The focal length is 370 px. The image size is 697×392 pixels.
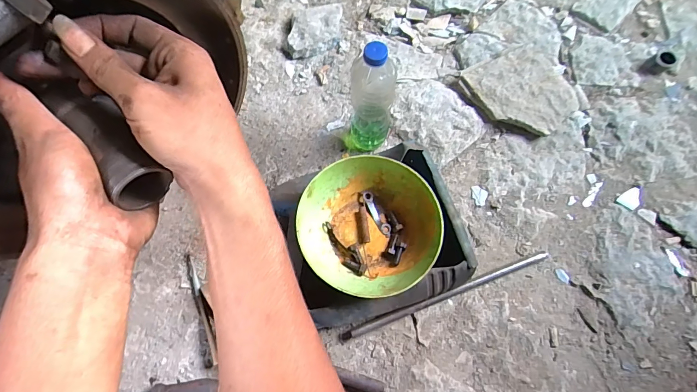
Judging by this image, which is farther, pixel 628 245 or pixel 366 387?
pixel 628 245

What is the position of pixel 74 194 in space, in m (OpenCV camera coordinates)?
(-0.160, -0.001, 0.217)

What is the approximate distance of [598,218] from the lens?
0.627 m

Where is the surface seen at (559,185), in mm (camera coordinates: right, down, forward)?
(368, -18, 649)

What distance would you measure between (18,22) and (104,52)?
0.041 m

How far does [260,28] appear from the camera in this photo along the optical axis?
739 mm

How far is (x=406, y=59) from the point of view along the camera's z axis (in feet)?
2.380

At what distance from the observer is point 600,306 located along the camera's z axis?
0.572m

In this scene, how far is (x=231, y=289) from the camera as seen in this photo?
0.243 meters

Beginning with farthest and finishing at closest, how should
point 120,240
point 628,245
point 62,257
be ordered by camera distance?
1. point 628,245
2. point 120,240
3. point 62,257

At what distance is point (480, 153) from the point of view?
2.194 ft

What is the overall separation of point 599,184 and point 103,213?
71.7 cm

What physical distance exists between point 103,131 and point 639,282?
2.349ft

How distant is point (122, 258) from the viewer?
0.238 meters

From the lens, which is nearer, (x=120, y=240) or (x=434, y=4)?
(x=120, y=240)

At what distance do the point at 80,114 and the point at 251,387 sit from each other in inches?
8.29

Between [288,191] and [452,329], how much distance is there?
0.332 meters

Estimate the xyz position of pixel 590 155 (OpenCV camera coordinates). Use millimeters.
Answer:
(428, -72, 658)

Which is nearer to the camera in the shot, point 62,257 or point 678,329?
point 62,257

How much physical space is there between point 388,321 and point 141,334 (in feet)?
1.259

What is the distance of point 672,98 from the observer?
2.235 feet

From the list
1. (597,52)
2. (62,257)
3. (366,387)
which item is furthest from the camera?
(597,52)

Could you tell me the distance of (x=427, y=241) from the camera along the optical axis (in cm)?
53.4
